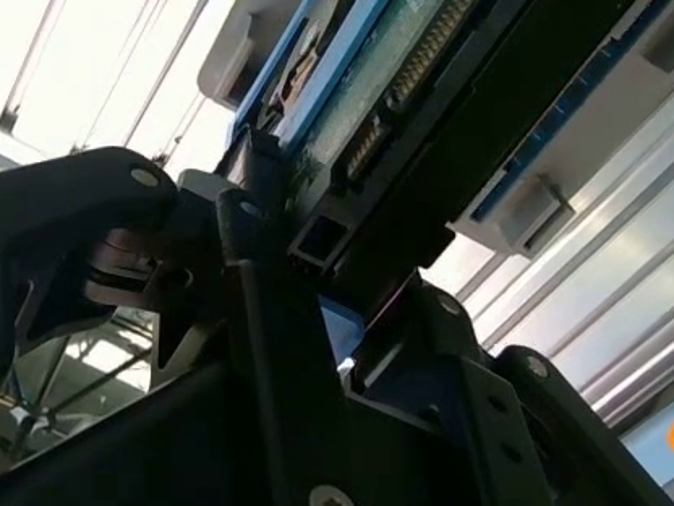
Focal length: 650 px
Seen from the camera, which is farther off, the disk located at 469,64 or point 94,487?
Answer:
The disk located at 469,64.
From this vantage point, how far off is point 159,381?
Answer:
0.10 m.
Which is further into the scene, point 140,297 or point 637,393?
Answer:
Point 637,393.
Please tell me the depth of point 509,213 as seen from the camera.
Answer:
0.37 m.
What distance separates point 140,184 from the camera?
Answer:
0.10 m.
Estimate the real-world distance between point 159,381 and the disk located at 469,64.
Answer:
0.07 m.
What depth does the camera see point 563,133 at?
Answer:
0.34 m.
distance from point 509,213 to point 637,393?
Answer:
0.19 m.
